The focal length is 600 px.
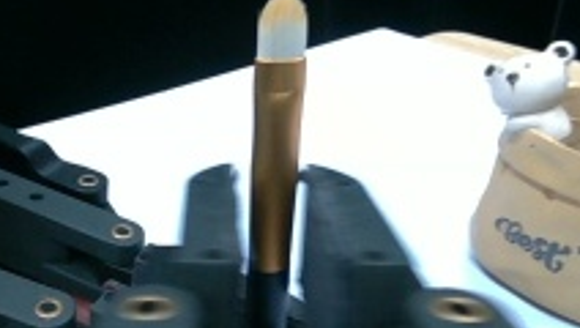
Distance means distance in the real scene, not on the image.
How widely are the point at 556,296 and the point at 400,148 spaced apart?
0.541 ft

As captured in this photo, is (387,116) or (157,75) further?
(157,75)

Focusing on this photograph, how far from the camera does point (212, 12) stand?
47.02 inches

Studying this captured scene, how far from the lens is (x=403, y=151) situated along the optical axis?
0.397 m

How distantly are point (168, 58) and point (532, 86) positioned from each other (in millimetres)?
1001

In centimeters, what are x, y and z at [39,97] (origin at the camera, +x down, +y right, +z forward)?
(-12.0, -44.6, 102.1)

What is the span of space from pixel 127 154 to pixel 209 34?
2.771 ft

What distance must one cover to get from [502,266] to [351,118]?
193mm

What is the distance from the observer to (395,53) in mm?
564

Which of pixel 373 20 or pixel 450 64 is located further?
pixel 373 20

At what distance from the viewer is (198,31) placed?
1.187 meters

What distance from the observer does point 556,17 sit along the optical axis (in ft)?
4.409

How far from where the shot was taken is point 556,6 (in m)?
1.337

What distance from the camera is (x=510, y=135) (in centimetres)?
25.4

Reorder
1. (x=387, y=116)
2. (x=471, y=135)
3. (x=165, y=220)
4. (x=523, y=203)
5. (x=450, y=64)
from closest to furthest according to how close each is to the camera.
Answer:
(x=523, y=203), (x=165, y=220), (x=471, y=135), (x=387, y=116), (x=450, y=64)

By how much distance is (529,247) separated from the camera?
0.254m

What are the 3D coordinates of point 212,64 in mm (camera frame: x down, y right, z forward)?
(-206, -164, 1236)

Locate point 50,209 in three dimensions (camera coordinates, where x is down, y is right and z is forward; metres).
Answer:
(0.010, -0.056, 0.133)

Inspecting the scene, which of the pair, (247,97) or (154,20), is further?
(154,20)

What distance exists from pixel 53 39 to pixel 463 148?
0.822 meters

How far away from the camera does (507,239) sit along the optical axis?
0.263 m

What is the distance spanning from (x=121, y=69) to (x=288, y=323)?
107.9 centimetres

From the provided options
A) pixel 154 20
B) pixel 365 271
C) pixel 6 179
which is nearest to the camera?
pixel 365 271
